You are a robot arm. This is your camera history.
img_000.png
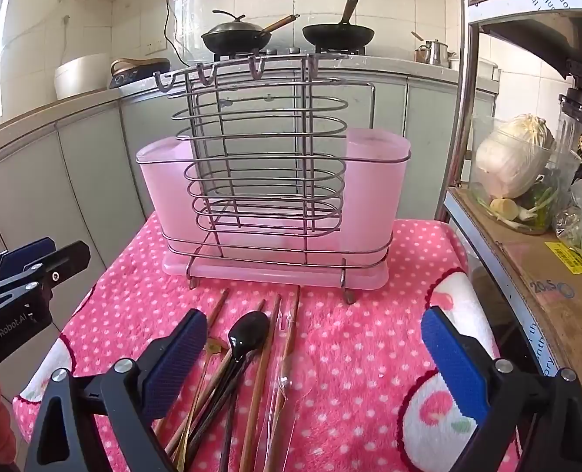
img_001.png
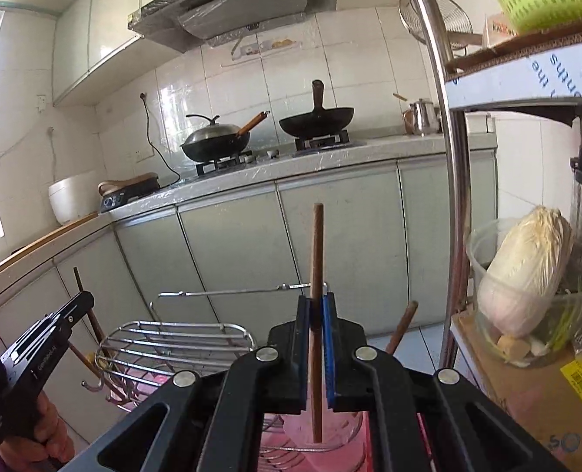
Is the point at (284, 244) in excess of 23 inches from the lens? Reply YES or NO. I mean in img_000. NO
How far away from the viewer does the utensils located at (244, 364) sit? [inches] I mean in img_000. Approximately 8.8 inches.
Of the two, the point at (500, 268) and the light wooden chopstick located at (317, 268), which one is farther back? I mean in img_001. The point at (500, 268), it's more distant.
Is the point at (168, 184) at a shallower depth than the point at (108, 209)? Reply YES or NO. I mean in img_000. YES
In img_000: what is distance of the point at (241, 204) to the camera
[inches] 15.2 inches from the camera.
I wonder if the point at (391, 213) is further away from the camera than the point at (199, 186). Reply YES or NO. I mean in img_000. NO
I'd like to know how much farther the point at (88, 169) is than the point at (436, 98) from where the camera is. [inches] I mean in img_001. Close to 10.7 inches.
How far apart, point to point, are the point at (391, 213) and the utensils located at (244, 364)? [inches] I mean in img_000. Somewhere around 7.7 inches.
